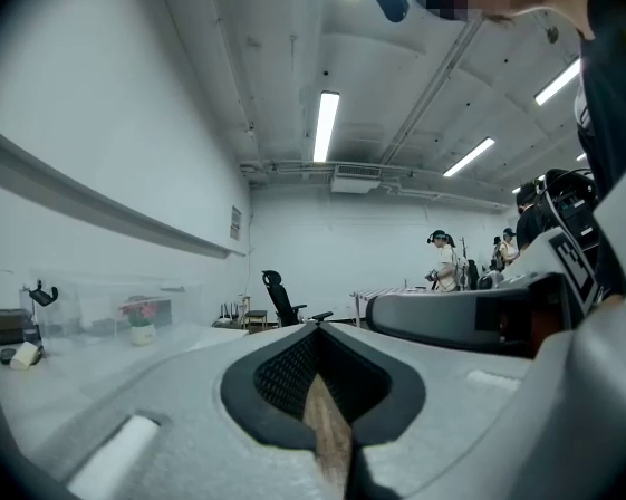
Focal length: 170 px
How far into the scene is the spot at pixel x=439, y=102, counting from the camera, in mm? 1740 millimeters
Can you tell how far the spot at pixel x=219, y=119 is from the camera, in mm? 1790 millimeters
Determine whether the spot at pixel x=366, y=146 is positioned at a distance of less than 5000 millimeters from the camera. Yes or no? yes
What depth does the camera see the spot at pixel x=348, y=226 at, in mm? 3646 millimeters
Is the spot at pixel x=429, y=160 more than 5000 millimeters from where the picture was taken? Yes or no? no
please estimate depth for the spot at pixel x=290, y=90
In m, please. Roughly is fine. 1.66 meters
